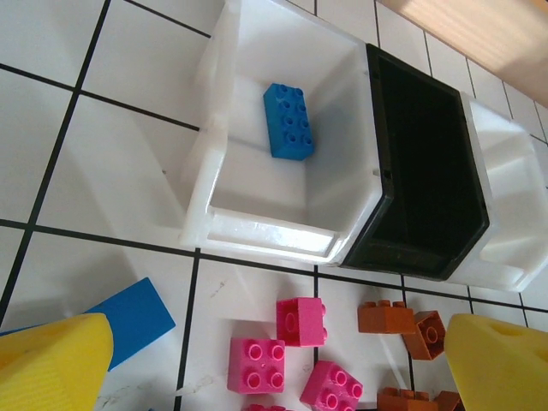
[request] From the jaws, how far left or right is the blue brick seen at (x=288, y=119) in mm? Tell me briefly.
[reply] Around 11 mm right.
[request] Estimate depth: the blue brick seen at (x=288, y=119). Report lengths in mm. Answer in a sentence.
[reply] It's about 288 mm away.
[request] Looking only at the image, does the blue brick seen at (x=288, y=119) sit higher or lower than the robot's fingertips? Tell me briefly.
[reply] In the image, the blue brick seen at (x=288, y=119) appears higher than the robot's fingertips.
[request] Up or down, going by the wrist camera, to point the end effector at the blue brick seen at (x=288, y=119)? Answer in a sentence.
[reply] Head up to aim at the blue brick seen at (x=288, y=119).
